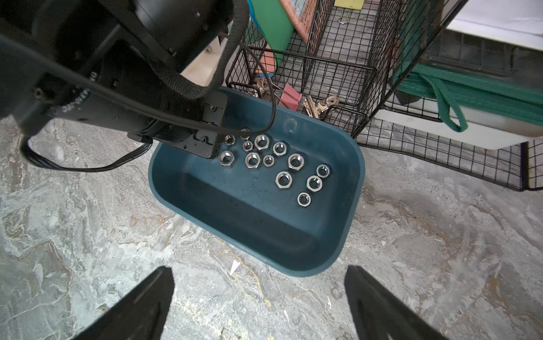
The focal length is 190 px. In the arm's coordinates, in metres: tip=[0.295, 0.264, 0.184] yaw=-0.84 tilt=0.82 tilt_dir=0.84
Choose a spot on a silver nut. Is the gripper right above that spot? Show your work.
Silver nut: at (283, 178)
Going straight down, the gripper lands at: (277, 254)
Error right in the image: about 0.012 m
Error up in the image: about 0.098 m
Image right, in the arm's axes = (cos(yaw), sin(yaw)) = (cos(-0.84), sin(-0.84)) = (0.667, -0.745)
Image up, in the arm's axes = (-sin(yaw), cos(yaw)) = (0.745, 0.667)
Move = error right * image right + error up * image up = 0.012 * (0.667, -0.745) + 0.098 * (0.745, 0.667) = (0.081, 0.056) m
New position = tip + move = (0.295, 0.264) + (0.081, 0.056) = (0.376, 0.320) m
Length of the move = sqrt(0.081^2 + 0.056^2) = 0.098 m
Lined up (within 0.02 m)? 0.098 >= 0.02, so no
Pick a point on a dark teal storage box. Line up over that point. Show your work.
Dark teal storage box: at (232, 201)
Going straight down, the gripper lands at: (277, 254)
Error right in the image: about -0.063 m
Error up in the image: about 0.067 m
Image right, in the arm's axes = (cos(yaw), sin(yaw)) = (cos(-0.84), sin(-0.84)) = (0.667, -0.745)
Image up, in the arm's axes = (-sin(yaw), cos(yaw)) = (0.745, 0.667)
Move = error right * image right + error up * image up = -0.063 * (0.667, -0.745) + 0.067 * (0.745, 0.667) = (0.008, 0.092) m
New position = tip + move = (0.295, 0.264) + (0.008, 0.092) = (0.303, 0.356) m
Length of the move = sqrt(0.008^2 + 0.092^2) = 0.092 m
Lined up already (within 0.02 m)? 0.092 >= 0.02, so no
